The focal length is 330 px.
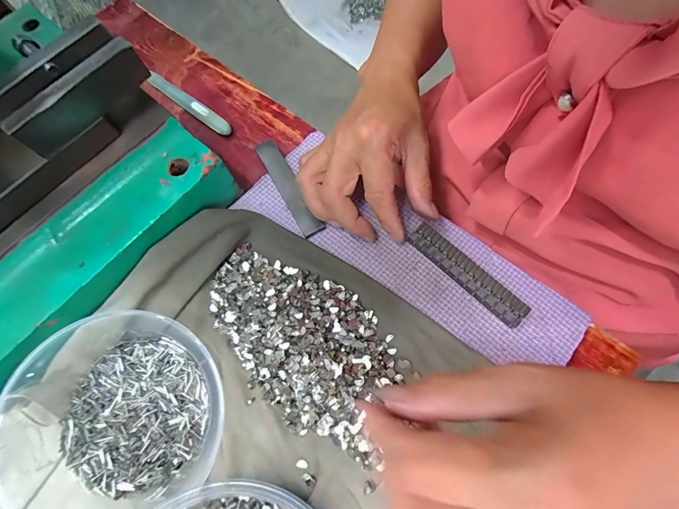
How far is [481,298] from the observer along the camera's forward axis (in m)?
0.237

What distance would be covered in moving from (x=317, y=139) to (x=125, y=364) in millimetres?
228

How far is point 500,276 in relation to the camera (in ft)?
0.823

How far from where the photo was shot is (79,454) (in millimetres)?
203

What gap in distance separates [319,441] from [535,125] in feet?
0.766

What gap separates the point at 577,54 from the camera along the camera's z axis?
145mm

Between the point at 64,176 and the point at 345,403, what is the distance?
0.236 meters

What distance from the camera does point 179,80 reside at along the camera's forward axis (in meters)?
0.332

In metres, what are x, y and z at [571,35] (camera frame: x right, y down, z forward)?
(0.101, -0.095, 0.144)

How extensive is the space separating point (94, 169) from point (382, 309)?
0.221 meters

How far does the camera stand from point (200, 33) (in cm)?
135.1

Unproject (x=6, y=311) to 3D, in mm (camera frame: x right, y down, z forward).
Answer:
(-206, 35, 205)

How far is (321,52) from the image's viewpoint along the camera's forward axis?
4.312ft

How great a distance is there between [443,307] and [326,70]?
131.1cm

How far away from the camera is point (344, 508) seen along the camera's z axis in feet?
0.673

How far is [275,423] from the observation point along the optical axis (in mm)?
221

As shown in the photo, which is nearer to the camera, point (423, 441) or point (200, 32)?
point (423, 441)

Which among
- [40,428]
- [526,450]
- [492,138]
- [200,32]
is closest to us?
[526,450]

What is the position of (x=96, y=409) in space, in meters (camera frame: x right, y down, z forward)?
(-0.155, 0.099, 0.211)

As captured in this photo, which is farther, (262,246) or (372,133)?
(262,246)

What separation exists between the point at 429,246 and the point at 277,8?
4.927 feet

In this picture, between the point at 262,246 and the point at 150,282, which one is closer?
the point at 150,282

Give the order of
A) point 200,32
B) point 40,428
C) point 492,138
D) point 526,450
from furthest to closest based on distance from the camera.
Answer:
1. point 200,32
2. point 40,428
3. point 492,138
4. point 526,450
